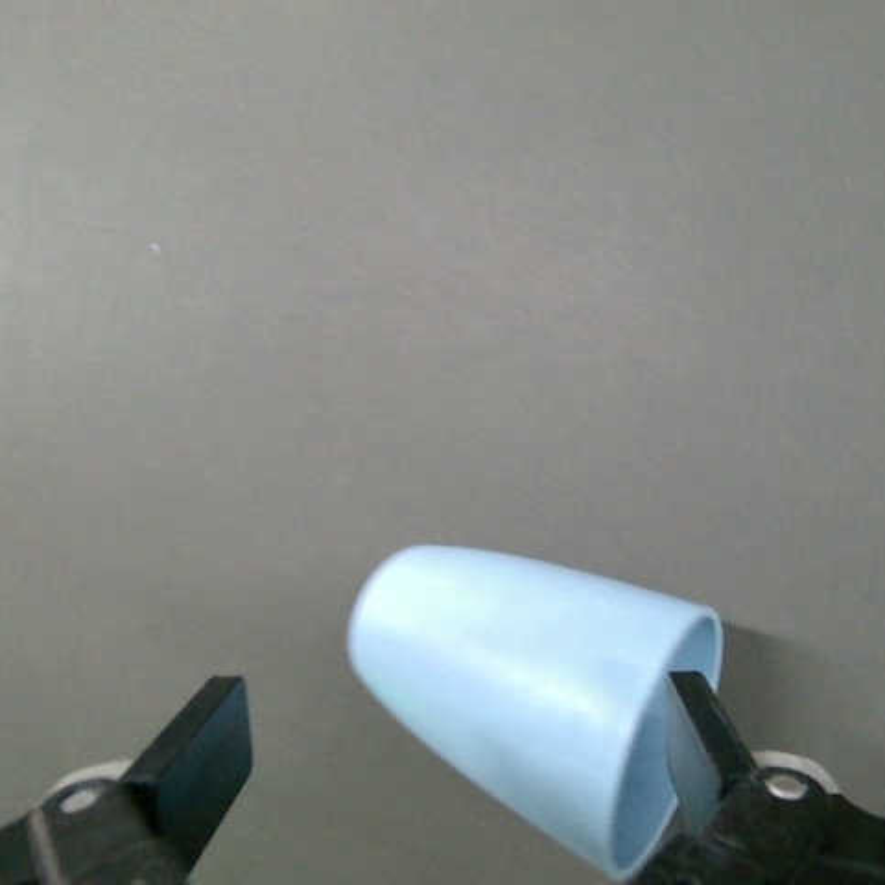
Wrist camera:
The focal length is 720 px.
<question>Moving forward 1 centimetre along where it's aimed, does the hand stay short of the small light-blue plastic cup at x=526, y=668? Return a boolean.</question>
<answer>True</answer>
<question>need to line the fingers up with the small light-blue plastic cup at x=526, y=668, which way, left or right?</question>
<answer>Right, I think.</answer>
